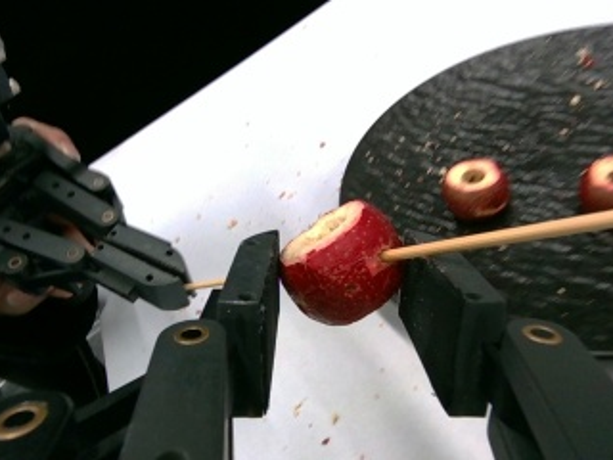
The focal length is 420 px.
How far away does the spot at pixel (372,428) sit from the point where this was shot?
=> 17.0 centimeters
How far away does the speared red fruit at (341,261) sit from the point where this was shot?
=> 8.7 centimeters
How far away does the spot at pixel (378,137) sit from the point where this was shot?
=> 26.1 centimeters
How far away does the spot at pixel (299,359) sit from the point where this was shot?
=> 20.5 centimeters
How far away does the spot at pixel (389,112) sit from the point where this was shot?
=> 27.1 centimeters
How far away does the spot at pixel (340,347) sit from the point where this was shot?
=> 20.0 centimeters
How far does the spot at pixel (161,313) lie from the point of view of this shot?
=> 27.4 centimeters
